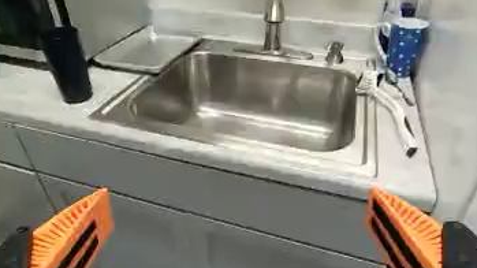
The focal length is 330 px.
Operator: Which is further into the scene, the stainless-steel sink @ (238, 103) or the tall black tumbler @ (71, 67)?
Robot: the stainless-steel sink
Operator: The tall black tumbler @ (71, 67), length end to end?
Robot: 18.7 centimetres
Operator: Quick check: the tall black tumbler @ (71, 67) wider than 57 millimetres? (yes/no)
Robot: yes
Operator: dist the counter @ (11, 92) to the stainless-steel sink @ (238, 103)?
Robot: 66.2 centimetres
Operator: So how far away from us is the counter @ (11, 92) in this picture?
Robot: 87.1 centimetres
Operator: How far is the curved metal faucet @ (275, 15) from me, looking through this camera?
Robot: 97.6 centimetres
